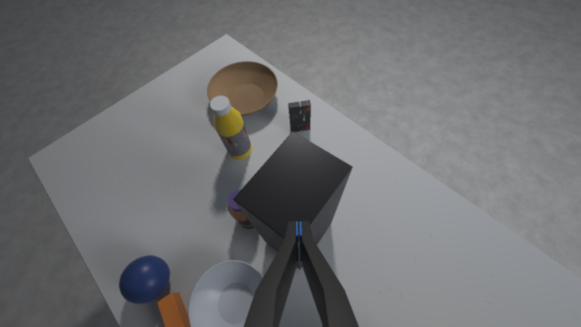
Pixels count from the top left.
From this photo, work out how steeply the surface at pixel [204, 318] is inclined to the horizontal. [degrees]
49
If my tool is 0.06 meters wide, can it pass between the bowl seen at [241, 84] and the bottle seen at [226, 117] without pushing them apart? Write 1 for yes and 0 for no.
0
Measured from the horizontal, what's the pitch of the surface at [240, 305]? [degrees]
0
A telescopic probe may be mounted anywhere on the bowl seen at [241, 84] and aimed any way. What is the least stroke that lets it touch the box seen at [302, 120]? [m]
0.06
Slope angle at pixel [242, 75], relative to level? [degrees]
41
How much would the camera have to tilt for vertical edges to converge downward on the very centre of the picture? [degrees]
28
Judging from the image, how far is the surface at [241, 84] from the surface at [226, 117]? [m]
0.22
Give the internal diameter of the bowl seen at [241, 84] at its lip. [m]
0.15
